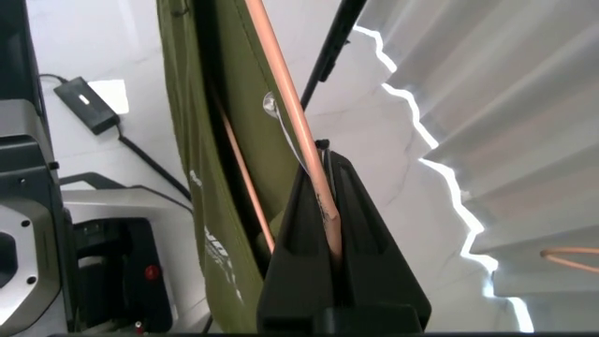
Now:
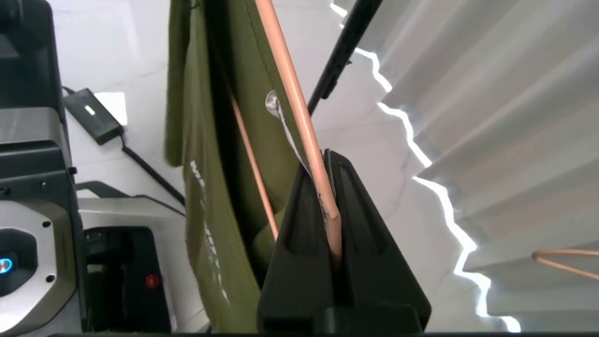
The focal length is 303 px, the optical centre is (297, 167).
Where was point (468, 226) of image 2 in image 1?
[475, 207]
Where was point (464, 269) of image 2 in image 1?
[471, 251]
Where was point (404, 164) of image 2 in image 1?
[408, 147]
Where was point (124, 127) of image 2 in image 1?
[120, 116]
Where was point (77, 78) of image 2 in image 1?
[69, 66]
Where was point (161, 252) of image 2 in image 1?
[160, 243]
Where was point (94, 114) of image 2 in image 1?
[88, 103]
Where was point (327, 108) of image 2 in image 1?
[326, 91]
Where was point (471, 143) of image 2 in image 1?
[478, 123]
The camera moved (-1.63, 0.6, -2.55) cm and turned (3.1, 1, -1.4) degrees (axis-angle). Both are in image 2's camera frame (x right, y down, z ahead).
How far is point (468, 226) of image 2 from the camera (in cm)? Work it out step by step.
In image 1: (475, 207)
Lens distortion: small
Corrected for the turn = (475, 207) rotated by (-3.1, -1, 1.4) degrees = (468, 228)
Parallax in y = 228 - 226 = 2 px, too small to triangulate
Estimated depth: about 122.2 cm
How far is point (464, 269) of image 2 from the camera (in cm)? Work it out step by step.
In image 1: (471, 251)
Lens distortion: small
Corrected for the turn = (471, 251) rotated by (-3.1, -1, 1.4) degrees = (465, 272)
Parallax in y = 272 - 269 = 3 px, too small to triangulate
Estimated depth: about 118.7 cm
